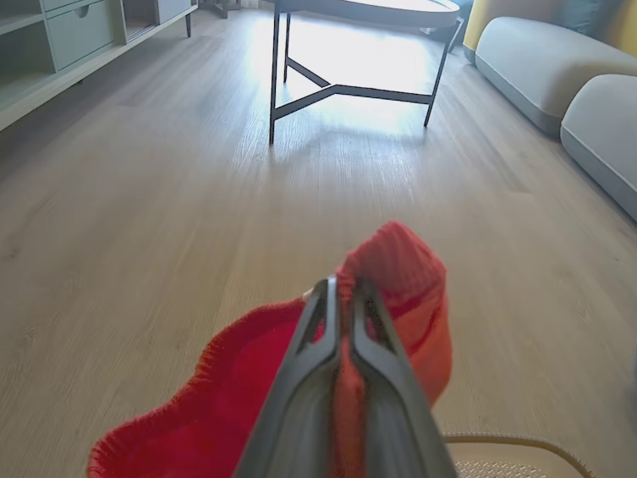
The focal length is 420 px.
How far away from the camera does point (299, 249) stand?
993 mm

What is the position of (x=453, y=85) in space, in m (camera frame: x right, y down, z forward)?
(0.731, -0.845, 2.199)

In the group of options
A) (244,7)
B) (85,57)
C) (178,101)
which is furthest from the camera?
(244,7)

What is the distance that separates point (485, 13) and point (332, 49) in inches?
39.89

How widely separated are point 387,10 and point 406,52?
1647 millimetres

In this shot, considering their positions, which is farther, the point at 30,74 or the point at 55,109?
the point at 55,109

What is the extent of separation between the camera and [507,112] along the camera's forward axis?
1.948 m

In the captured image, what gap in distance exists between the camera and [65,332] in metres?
0.763

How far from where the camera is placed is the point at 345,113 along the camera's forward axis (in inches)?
67.10

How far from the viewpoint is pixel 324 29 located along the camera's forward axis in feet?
9.508

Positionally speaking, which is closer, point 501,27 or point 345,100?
point 345,100

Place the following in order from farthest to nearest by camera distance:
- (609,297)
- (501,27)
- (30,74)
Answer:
1. (501,27)
2. (30,74)
3. (609,297)

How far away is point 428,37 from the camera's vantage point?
3.116 meters

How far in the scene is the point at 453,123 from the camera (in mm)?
1759

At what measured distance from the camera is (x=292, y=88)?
1.852 metres

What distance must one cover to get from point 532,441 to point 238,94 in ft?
5.344

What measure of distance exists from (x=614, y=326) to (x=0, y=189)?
1.497 meters

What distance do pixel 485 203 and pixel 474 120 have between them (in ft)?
2.395

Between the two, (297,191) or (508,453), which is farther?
(297,191)

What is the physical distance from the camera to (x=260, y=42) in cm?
240.3

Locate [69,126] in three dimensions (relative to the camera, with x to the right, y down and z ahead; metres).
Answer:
(-0.787, -0.358, 1.375)

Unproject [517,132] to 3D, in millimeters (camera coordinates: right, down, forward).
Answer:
(867, -469, 1737)

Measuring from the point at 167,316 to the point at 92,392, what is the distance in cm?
17.5
